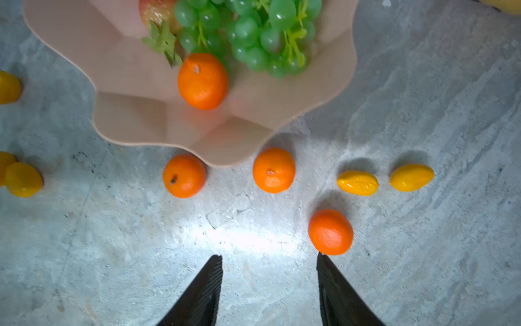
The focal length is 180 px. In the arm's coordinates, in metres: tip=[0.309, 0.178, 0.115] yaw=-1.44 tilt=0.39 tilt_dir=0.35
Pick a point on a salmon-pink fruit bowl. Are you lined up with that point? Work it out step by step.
Salmon-pink fruit bowl: at (95, 32)
Spot straight below the gripper: (274, 199)
Error right in the image ≈ -0.150 m
Error up in the image ≈ 0.147 m
Image right, in the arm's axes = (cos(yaw), sin(yaw)) = (cos(-1.44), sin(-1.44)) = (0.130, -0.991)
Image up, in the arm's axes = (-sin(yaw), cos(yaw)) = (0.991, 0.130)
Move = error right × image right + error up × image up = -0.150 × (0.130, -0.991) + 0.147 × (0.991, 0.130) = (0.126, 0.168) m
Goal = tip + move = (0.309, 0.178) + (0.126, 0.168) = (0.435, 0.346) m
Length of the move = √(0.126² + 0.168²) = 0.210 m
Lined up (within 0.02 m)? 0.210 ≥ 0.02, so no
